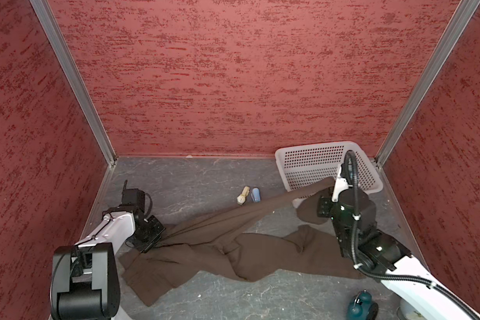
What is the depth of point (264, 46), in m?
0.888
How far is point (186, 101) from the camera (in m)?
1.055
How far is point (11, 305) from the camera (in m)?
0.714
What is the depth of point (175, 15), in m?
0.821
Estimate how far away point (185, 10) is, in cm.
81.0
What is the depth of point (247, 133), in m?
1.171
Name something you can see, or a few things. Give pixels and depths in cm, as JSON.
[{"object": "teal small bottle", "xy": [357, 312], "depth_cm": 76.2}]
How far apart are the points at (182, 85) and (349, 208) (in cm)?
72.8
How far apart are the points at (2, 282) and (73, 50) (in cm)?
70.9
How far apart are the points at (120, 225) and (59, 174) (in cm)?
45.2
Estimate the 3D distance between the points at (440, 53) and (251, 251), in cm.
87.1
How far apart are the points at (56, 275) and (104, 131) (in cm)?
82.4
